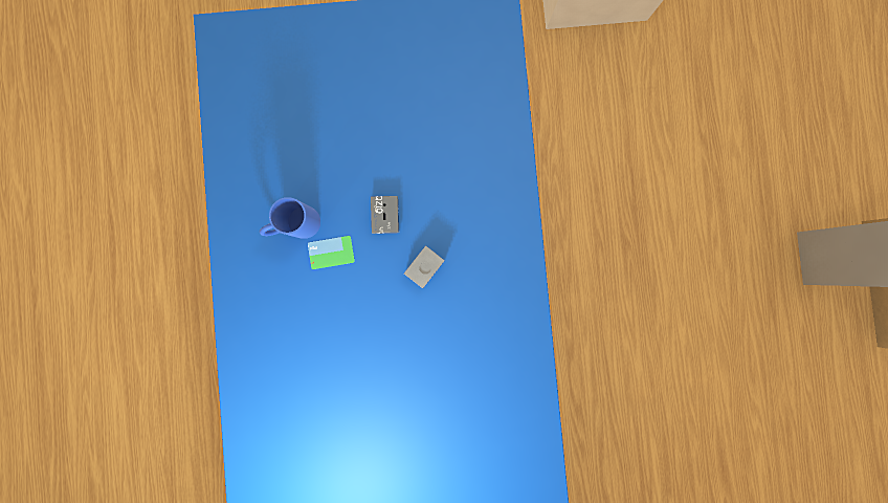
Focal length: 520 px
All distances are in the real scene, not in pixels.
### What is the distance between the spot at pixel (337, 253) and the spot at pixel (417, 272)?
6.6in.

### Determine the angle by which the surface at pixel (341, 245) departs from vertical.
90 degrees.

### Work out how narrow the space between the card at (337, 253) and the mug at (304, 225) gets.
0.4in.

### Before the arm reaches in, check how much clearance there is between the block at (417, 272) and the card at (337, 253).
4.0in.

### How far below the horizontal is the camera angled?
87 degrees.

